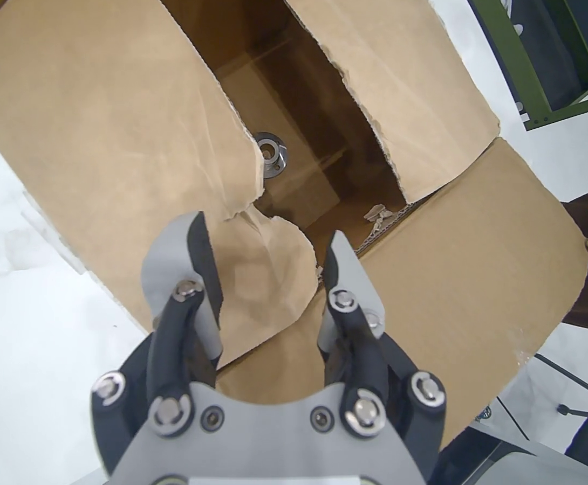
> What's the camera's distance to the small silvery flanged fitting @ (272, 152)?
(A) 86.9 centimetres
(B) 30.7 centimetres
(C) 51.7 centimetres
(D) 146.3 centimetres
(B) 30.7 centimetres
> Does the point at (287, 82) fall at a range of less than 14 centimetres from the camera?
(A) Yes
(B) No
(B) No
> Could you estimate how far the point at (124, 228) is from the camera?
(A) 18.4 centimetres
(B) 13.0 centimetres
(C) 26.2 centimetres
(B) 13.0 centimetres
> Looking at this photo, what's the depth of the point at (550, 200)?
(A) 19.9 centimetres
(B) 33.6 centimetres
(A) 19.9 centimetres
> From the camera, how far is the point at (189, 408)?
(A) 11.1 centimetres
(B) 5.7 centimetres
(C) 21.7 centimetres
(B) 5.7 centimetres
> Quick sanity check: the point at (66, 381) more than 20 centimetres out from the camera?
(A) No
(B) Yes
(B) Yes
